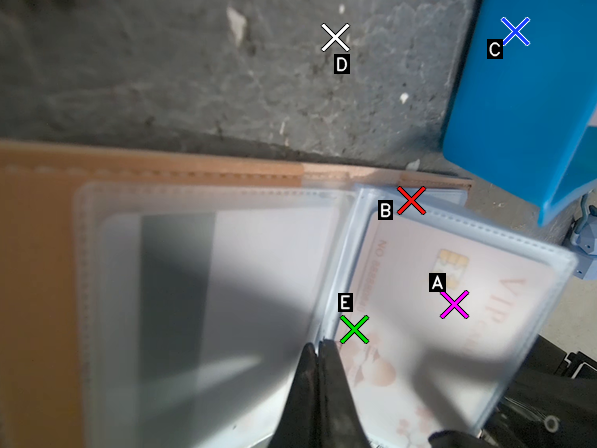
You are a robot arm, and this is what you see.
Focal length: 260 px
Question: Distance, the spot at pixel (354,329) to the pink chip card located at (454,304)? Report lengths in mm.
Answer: 34 mm

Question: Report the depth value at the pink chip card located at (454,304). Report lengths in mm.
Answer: 79 mm

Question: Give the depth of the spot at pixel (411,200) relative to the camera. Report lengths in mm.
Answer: 78 mm

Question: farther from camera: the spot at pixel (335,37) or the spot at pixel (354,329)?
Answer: the spot at pixel (354,329)

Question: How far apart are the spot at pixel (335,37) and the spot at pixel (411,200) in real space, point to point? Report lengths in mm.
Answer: 47 mm

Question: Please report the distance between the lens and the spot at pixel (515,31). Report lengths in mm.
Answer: 69 mm

